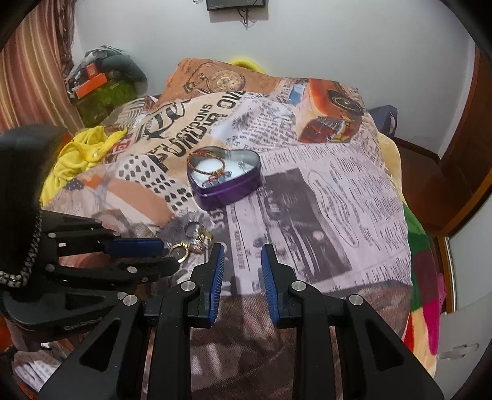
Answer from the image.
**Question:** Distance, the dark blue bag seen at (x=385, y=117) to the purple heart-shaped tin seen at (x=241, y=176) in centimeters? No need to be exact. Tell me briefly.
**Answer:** 135 cm or so.

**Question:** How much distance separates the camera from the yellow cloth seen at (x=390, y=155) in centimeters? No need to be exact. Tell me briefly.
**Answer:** Estimated at 36 cm.

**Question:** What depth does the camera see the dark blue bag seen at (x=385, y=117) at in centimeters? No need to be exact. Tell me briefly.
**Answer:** I'd estimate 93 cm.

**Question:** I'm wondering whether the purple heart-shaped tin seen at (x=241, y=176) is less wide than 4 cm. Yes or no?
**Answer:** No

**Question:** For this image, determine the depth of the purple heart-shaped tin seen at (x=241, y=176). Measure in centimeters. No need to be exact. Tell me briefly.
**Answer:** It's roughly 22 cm from the lens.

